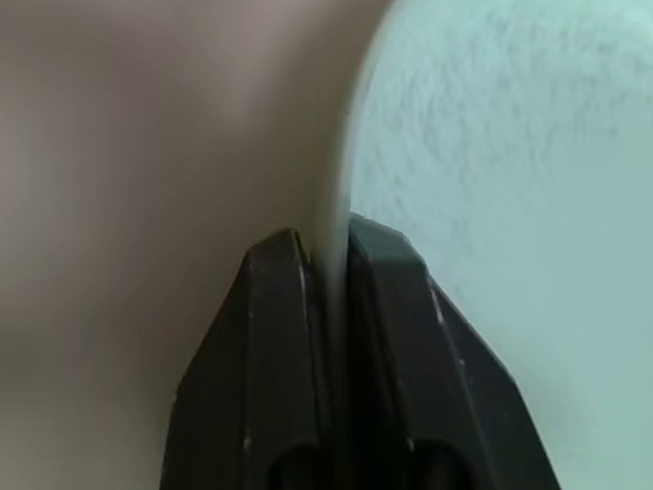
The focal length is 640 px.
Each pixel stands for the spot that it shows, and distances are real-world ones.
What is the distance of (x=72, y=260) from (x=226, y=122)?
0.118 ft

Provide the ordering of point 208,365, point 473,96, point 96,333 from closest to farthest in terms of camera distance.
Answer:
point 208,365 → point 96,333 → point 473,96

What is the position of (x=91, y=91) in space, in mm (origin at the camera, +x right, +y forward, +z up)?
(-38, 100, 25)

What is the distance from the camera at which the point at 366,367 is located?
0.07 meters

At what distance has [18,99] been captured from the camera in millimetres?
94

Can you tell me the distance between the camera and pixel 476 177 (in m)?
0.13

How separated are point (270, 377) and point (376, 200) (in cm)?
5.5

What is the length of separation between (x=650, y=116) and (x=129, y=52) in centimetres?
13.2

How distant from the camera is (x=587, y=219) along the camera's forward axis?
150 mm

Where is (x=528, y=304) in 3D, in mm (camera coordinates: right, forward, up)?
(40, 133, -11)

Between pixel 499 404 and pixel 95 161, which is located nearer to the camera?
pixel 499 404

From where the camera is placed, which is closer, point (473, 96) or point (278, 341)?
point (278, 341)

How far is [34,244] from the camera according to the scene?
9.2 centimetres

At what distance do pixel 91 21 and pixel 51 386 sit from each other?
0.193 ft

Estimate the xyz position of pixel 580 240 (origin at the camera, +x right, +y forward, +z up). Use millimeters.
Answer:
(55, 148, 1)

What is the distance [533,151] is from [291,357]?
94 millimetres

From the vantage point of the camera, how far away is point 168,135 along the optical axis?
0.345ft

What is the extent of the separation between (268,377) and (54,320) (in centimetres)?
4.3

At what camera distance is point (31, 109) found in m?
0.09

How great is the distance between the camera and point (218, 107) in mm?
111

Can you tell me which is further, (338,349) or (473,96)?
(473,96)

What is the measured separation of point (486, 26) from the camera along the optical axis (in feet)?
0.45

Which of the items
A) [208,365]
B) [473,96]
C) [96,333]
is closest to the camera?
[208,365]
